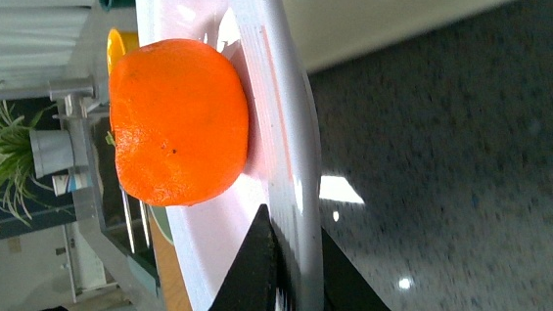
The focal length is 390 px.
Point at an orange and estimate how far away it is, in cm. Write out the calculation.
Position in the image: (177, 109)
Edges: (176, 39), (183, 204)
Span in pixels = √((183 - 176)² + (204 - 39)²) = 165 px
Actual span ≈ 6.1 cm
Distance = focal length × actual span / span in pixels = 390 × 6.1 / 165 = 14.4 cm
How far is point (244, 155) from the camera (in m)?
0.147
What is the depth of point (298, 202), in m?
0.067
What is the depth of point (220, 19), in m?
0.179
